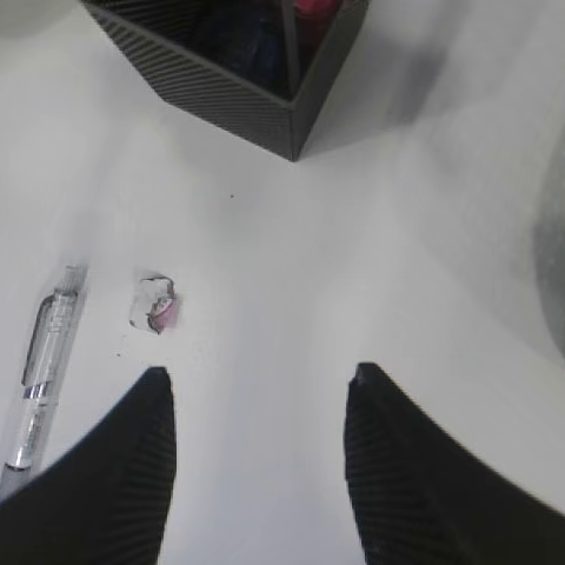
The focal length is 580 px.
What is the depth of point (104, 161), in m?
0.273
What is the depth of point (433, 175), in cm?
26.3
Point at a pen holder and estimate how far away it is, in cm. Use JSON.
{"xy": [272, 123], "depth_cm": 20.4}
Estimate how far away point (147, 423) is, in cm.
9.4
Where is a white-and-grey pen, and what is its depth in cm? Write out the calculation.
Pixel: (57, 312)
Edges: (21, 378), (60, 388)
Span in pixels = √((60 - 21)² + (388 - 378)²) = 40 px
Real span ≈ 1.8 cm
Distance from the camera = focal length × real span / span in pixels = 580 × 1.8 / 40 = 26.1 cm
